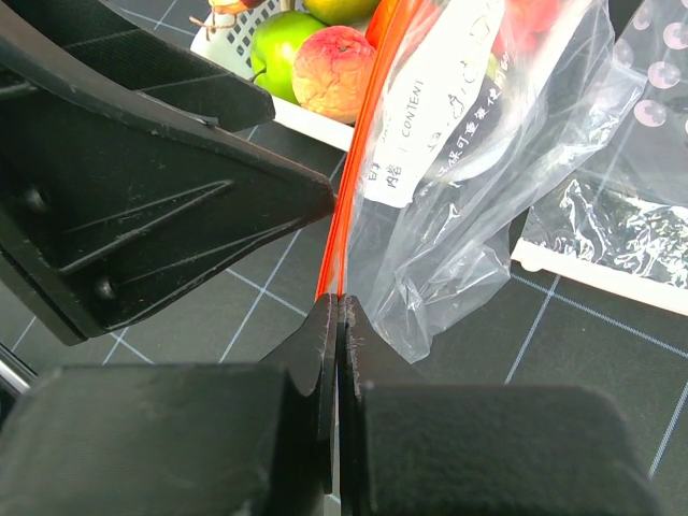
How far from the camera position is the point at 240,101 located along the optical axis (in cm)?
18.9

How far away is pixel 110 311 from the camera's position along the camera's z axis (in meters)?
0.113

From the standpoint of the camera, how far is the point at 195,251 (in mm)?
125

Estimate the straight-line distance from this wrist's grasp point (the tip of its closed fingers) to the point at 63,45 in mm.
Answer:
139

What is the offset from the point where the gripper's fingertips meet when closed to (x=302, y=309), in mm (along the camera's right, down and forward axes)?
(-34, 26, 215)

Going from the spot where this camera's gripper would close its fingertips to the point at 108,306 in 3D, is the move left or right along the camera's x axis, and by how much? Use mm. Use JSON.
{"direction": "left", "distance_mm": 61}

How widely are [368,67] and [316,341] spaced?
23.5cm

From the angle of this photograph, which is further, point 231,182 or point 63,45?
point 63,45

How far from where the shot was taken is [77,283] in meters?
0.103

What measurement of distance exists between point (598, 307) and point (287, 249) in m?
0.256

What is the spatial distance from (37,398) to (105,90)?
0.253ft

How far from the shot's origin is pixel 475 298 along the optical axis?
0.334m

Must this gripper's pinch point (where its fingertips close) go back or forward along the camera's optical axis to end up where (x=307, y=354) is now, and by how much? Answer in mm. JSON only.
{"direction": "back", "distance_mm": 58}

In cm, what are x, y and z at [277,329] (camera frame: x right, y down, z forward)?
(-5.8, 6.2, 36.4)

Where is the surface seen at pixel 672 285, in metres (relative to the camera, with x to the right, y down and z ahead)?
(0.238, 0.020, 0.303)

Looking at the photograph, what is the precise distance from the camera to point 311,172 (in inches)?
5.13

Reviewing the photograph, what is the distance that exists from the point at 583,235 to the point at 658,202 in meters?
0.063

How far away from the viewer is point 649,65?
355 mm

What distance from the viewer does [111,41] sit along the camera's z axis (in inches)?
6.21

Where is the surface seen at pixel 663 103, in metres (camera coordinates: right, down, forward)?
(0.263, -0.127, 0.344)

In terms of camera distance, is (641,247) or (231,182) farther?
(641,247)

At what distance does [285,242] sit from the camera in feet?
1.265

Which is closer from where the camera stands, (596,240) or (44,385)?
(44,385)

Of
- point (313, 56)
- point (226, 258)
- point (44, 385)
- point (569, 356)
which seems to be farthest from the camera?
point (569, 356)

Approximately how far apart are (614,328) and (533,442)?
1.095 ft

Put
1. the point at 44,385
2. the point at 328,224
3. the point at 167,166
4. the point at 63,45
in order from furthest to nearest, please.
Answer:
1. the point at 328,224
2. the point at 63,45
3. the point at 167,166
4. the point at 44,385

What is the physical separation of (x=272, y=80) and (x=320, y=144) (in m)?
0.088
